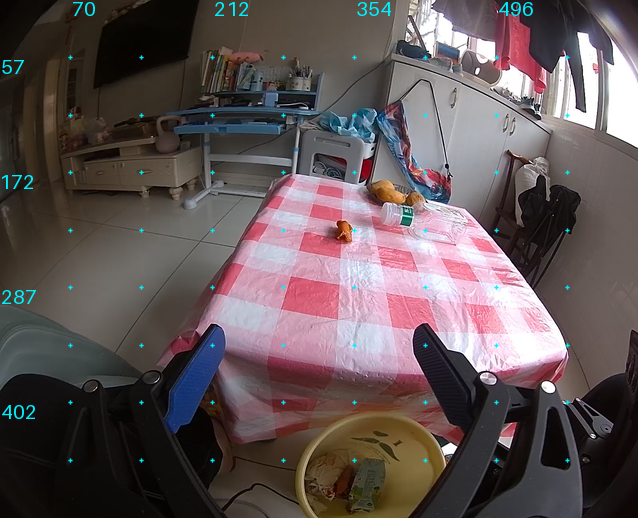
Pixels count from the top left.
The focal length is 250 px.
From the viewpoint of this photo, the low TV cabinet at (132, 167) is 48.5 in away.
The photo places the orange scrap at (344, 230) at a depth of 14.0 in.
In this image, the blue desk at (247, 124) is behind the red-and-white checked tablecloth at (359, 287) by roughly 26.3 in.
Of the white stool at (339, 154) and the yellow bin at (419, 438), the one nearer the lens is the yellow bin.
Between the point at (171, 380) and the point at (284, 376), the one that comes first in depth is the point at (171, 380).
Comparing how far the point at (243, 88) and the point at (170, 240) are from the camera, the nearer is the point at (170, 240).
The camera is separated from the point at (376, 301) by 10.3 in.
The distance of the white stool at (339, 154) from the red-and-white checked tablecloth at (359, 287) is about 43.1 in.
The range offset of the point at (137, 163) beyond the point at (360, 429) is 34.7 in.
